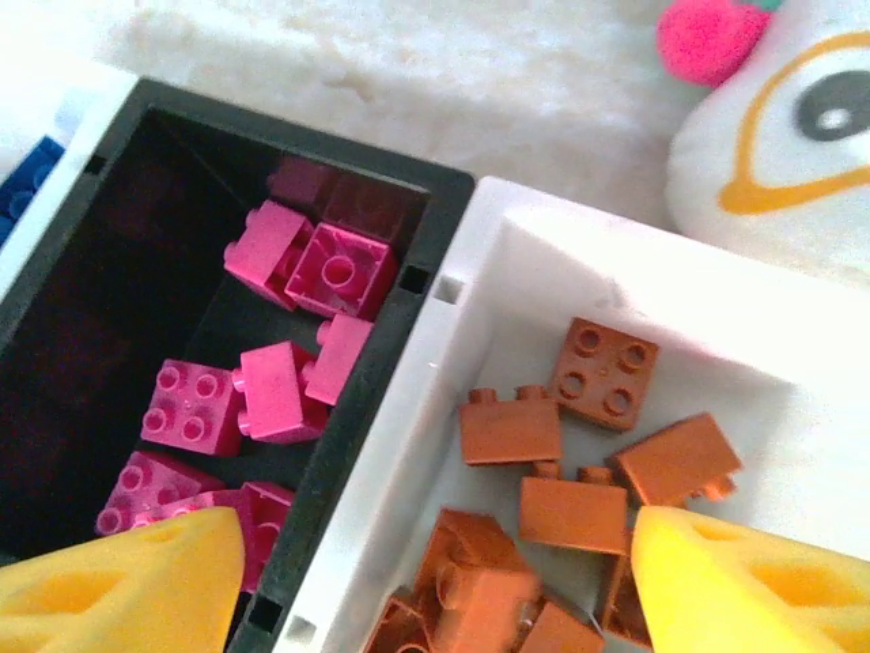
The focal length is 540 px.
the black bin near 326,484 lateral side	left
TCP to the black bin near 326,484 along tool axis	0.033 meters
